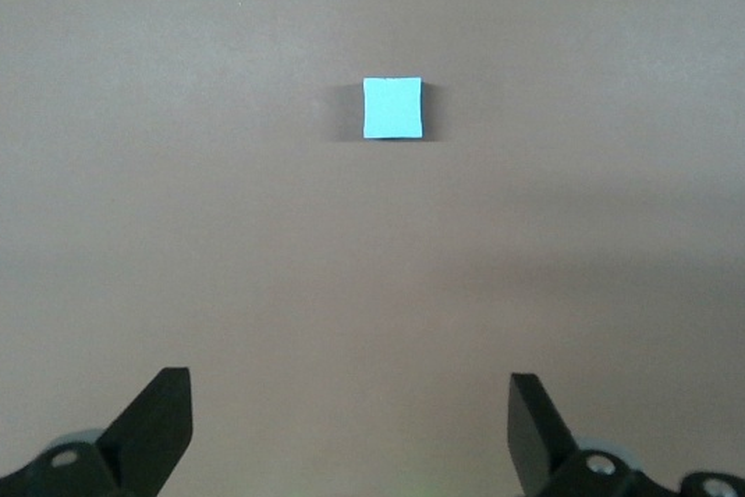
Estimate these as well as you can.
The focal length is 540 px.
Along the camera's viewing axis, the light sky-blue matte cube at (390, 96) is 54.9 cm out.
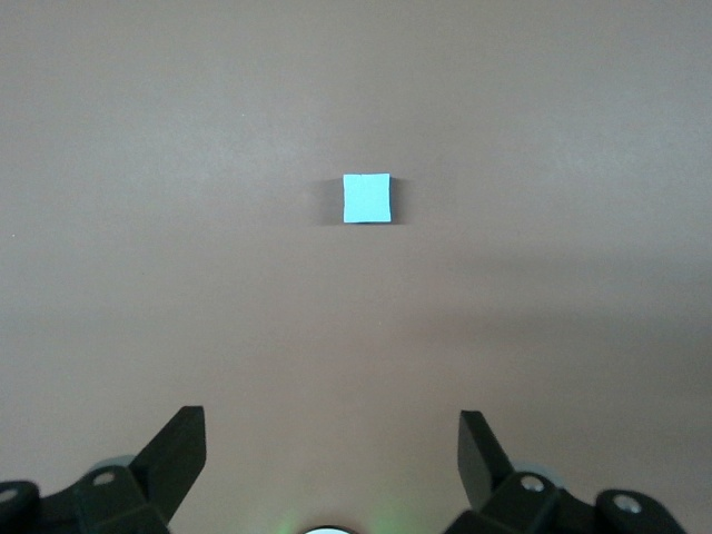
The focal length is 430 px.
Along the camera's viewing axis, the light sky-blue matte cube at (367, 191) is 54.4 cm out.
